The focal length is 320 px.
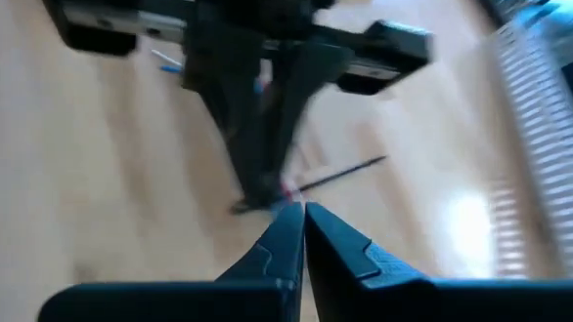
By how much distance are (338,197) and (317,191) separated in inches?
0.90

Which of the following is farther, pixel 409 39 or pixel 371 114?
pixel 371 114

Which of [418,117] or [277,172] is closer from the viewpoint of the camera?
[277,172]

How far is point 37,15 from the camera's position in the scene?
24.6cm

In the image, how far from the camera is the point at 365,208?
1.009 ft

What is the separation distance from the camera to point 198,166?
0.256m

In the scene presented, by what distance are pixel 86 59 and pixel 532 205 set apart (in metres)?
0.528

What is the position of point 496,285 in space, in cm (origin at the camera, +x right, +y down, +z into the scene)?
(2.4, 1.4, 3.6)

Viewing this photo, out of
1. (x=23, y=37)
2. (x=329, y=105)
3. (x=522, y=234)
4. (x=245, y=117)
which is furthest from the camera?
(x=522, y=234)

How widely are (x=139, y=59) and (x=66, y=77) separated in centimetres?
5.8

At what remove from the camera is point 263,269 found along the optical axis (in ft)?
0.198

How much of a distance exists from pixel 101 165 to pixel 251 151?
0.148 m

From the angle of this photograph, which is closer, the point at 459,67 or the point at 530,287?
the point at 530,287

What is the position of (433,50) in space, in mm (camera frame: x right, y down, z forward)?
(210, -159, 458)

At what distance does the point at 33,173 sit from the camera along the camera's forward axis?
20.7 cm

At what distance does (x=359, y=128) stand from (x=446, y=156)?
12.4 centimetres

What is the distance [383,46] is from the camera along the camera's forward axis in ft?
0.536

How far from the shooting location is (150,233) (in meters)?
0.223

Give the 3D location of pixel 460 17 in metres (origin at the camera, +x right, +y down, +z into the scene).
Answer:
(0.286, -0.238, 0.528)

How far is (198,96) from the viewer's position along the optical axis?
27.8 cm

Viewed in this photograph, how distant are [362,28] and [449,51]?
0.158 metres

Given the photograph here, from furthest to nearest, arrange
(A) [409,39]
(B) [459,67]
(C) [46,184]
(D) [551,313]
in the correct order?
(B) [459,67] → (C) [46,184] → (A) [409,39] → (D) [551,313]

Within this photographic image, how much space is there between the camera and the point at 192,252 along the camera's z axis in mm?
230
